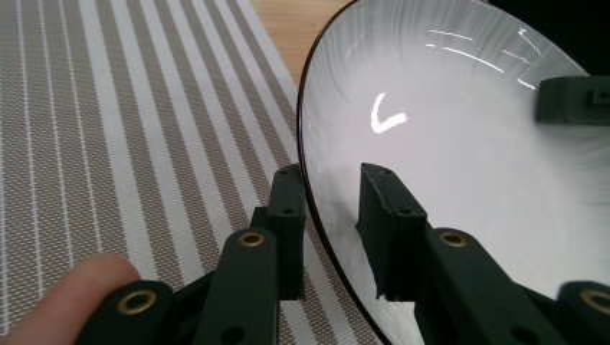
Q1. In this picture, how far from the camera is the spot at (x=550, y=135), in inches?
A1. Looks like 6.7 inches.

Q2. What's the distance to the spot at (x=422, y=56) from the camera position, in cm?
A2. Approximately 17.2 centimeters.

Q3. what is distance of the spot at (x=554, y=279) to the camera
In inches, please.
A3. The spot at (x=554, y=279) sits about 5.8 inches away.

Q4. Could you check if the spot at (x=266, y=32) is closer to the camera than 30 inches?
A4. yes

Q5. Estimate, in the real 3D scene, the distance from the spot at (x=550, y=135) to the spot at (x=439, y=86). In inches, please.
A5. approx 2.6 inches

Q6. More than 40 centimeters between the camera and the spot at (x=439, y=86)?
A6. no

